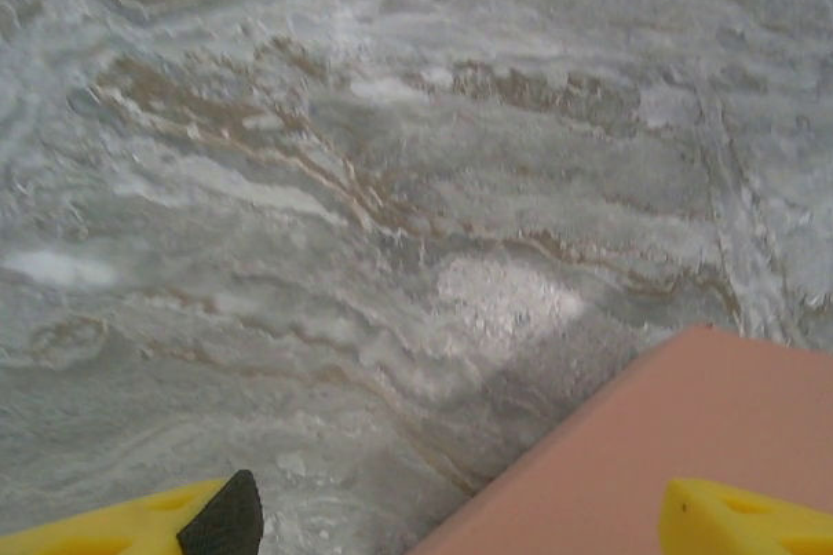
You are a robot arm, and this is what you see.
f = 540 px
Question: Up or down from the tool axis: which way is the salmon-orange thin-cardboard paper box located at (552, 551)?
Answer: Down.

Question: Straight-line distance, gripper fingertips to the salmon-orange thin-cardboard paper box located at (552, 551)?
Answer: 2.7 inches.

